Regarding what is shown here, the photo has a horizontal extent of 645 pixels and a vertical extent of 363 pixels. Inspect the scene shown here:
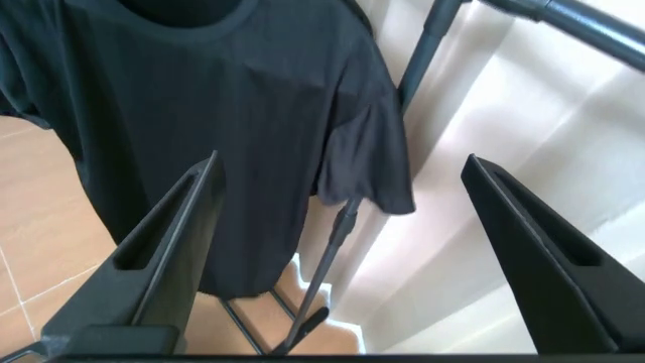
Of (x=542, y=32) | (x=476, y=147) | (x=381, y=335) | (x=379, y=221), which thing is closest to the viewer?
(x=542, y=32)

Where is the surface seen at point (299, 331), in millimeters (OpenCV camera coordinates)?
(-71, 540, 1173)

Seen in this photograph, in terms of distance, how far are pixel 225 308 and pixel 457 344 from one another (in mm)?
786

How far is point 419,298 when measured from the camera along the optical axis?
86.0cm

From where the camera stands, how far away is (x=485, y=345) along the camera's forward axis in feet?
2.37

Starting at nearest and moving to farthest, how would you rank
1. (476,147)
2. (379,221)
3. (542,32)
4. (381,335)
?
(542,32) < (476,147) < (379,221) < (381,335)

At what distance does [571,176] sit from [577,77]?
137 mm

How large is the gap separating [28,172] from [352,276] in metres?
1.29

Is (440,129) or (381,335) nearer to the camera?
(440,129)

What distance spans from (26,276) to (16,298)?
70 mm

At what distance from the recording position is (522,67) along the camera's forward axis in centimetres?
42.9

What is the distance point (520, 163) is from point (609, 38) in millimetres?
288

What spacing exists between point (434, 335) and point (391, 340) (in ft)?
0.76

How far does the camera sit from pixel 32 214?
115.0 centimetres

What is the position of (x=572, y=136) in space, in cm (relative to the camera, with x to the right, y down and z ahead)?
(34.3, -6.1, 43.3)

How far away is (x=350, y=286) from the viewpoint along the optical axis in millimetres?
1070

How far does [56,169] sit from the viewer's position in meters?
1.28

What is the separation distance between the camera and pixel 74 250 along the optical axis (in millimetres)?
1102

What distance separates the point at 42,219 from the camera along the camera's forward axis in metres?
1.15

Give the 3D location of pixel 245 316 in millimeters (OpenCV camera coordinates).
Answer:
(-271, 491, 1187)

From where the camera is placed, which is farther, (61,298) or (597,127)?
(61,298)

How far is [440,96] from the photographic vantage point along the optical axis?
54.5cm

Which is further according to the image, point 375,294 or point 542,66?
point 375,294
